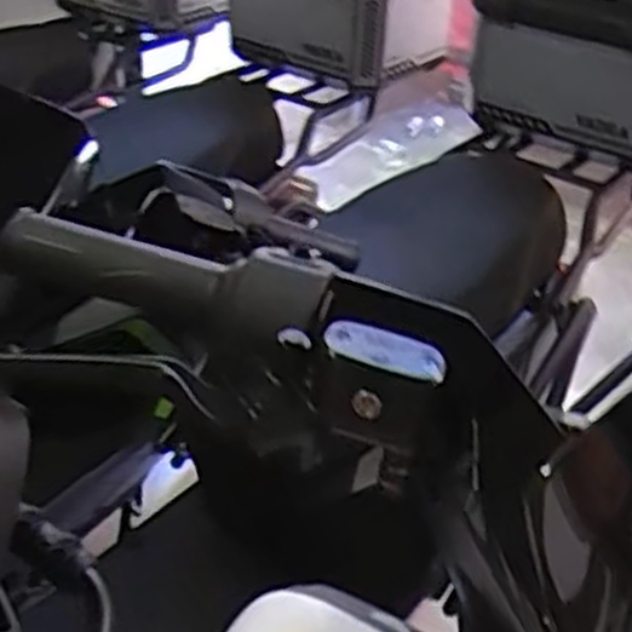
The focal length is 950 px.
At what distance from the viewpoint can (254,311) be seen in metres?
0.443

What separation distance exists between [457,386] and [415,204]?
1047 mm

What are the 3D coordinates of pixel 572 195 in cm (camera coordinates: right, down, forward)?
(42.8, -20.1, 156.0)

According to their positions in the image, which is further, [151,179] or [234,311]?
[151,179]

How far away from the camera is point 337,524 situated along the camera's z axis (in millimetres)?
1233

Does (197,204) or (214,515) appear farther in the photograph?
(214,515)

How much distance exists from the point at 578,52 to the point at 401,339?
122.7cm

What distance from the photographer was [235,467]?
126.7 centimetres

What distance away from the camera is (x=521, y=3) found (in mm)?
1525

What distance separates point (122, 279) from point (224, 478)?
0.847m

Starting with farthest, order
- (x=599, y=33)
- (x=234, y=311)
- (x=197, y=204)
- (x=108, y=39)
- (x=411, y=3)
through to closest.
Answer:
(x=108, y=39)
(x=411, y=3)
(x=599, y=33)
(x=197, y=204)
(x=234, y=311)

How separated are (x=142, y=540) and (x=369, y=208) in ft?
1.888

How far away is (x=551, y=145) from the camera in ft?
5.369

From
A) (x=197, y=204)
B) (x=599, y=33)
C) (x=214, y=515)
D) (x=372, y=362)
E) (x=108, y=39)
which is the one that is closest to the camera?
(x=372, y=362)

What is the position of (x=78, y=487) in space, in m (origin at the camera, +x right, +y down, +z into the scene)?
(-0.379, 0.272, 1.548)

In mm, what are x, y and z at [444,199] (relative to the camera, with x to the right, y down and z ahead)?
(197, -178, 1432)

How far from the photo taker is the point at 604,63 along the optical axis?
1.491 m

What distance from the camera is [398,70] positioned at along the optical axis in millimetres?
1814

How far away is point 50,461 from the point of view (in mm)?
1423

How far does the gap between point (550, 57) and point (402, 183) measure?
1.108ft

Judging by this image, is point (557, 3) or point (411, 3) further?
point (411, 3)

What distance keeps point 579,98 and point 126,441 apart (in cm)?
91.5

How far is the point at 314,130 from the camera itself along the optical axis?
6.002ft
